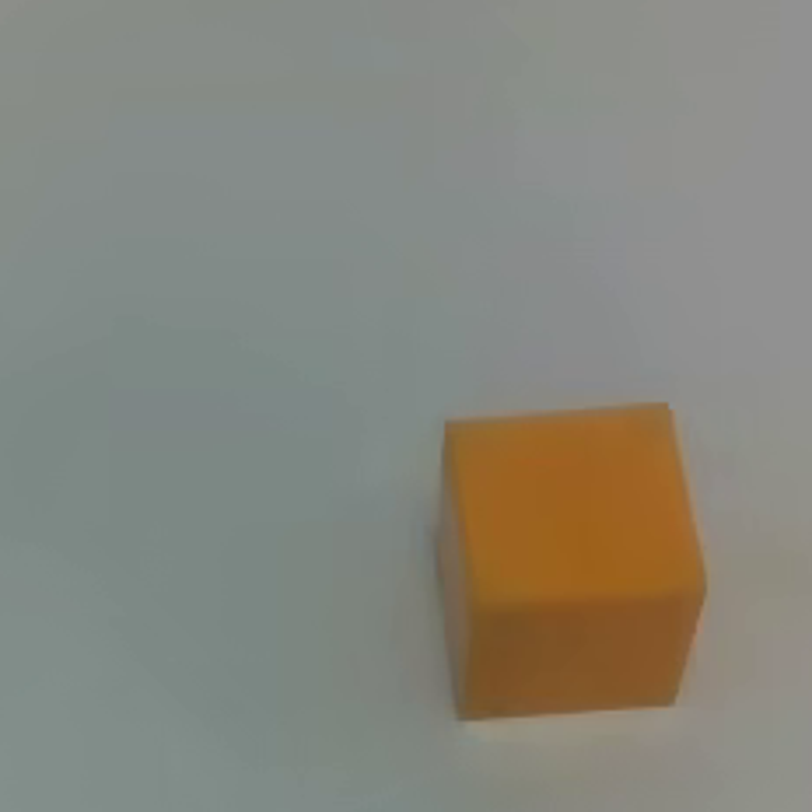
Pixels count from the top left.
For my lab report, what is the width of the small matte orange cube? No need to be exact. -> 43 mm.
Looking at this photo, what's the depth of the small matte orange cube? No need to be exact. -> 365 mm.
